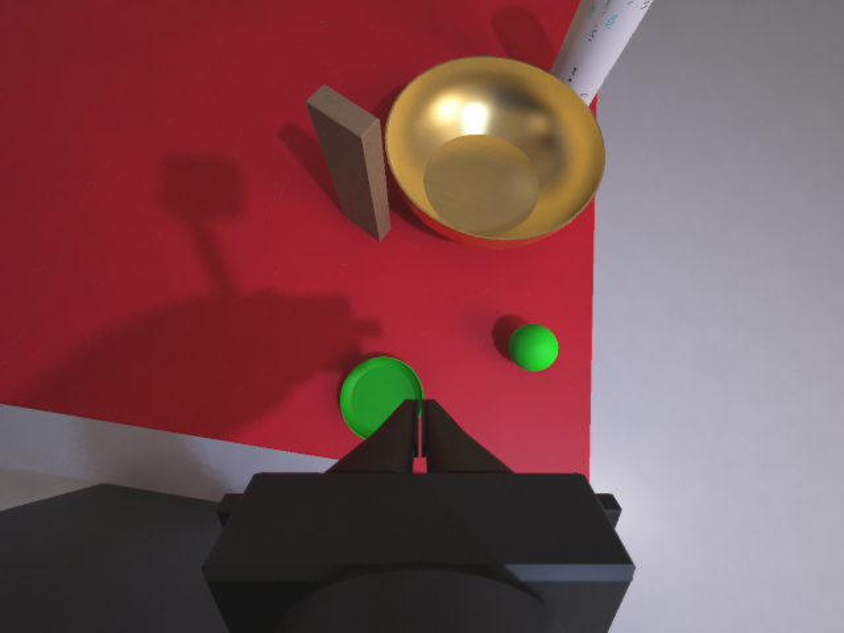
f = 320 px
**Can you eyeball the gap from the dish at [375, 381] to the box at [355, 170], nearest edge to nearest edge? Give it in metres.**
0.113 m.

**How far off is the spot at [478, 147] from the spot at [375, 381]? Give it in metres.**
0.265 m.

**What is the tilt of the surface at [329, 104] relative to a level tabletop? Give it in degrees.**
1°.

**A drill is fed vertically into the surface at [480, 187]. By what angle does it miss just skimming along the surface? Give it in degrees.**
90°.

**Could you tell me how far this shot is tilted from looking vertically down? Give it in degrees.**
15°.

